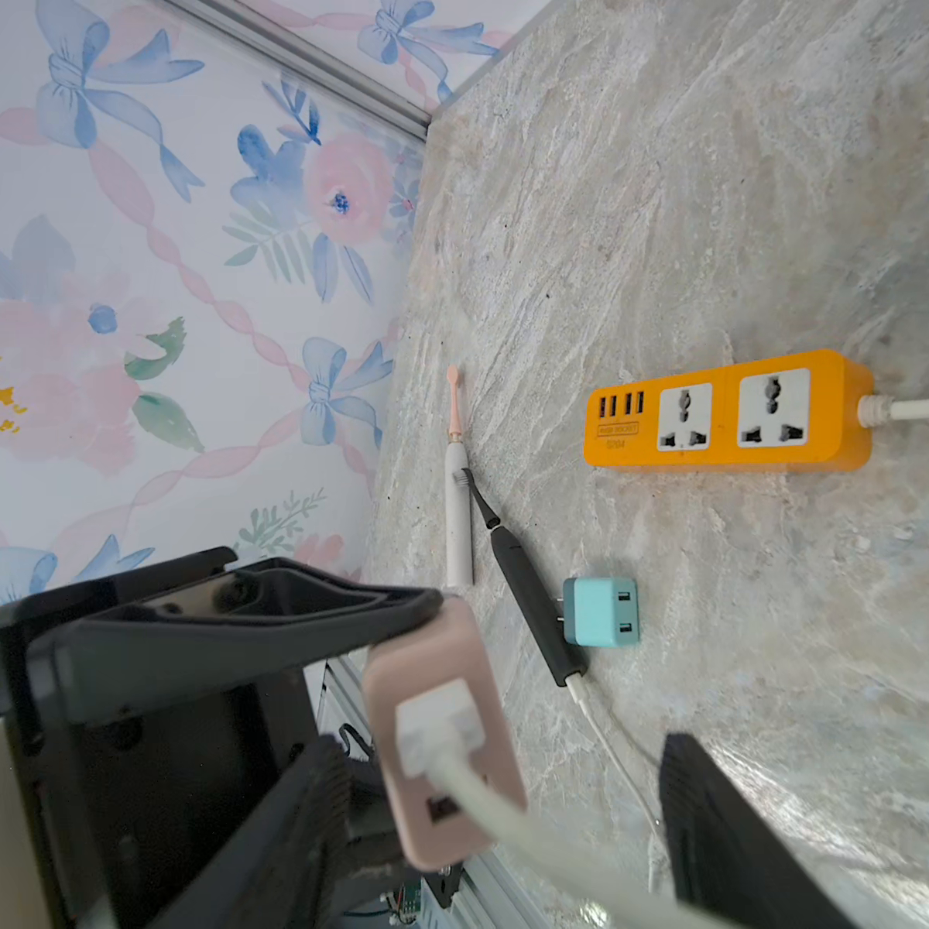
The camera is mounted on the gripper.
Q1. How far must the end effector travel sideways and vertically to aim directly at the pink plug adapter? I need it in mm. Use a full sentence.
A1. In the wrist camera view, aligning the jaws with the pink plug adapter takes a move of 16 millimetres left and 8 millimetres up.

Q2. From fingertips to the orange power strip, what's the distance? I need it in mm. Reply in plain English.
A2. Straight-line range from the fingertips to the orange power strip: 216 millimetres.

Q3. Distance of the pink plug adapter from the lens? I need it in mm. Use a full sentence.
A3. The distance between the camera and the pink plug adapter comes out to 106 millimetres.

